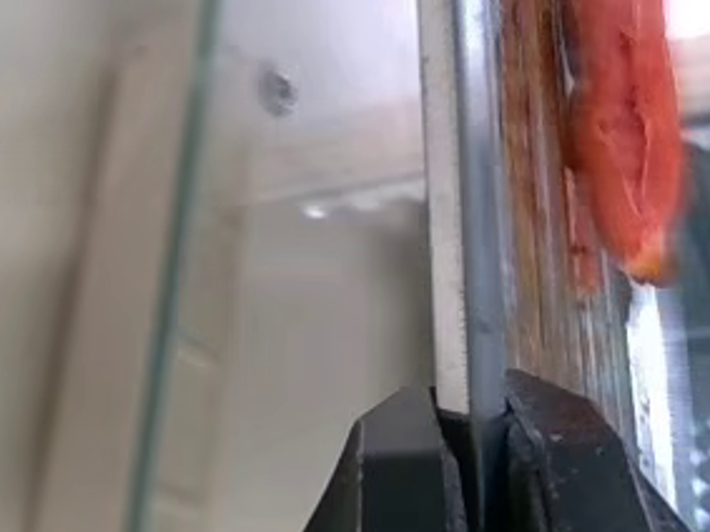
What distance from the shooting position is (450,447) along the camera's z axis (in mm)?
78

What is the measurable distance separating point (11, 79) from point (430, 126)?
0.126m

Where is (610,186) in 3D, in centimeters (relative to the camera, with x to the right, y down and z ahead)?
(3.8, -1.2, 14.7)

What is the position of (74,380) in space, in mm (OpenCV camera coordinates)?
(-51, 21, 180)

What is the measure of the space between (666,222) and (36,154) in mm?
112

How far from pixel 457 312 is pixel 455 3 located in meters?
0.025

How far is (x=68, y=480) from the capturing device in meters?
0.173

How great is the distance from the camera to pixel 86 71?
0.202m

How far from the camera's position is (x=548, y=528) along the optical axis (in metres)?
0.066

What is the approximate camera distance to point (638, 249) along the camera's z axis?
0.150 metres

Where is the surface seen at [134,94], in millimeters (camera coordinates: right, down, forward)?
(-46, -35, 210)

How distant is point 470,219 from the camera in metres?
0.079

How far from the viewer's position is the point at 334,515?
0.070 m

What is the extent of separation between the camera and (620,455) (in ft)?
0.236

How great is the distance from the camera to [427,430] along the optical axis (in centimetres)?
7.6

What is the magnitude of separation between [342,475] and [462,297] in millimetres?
17
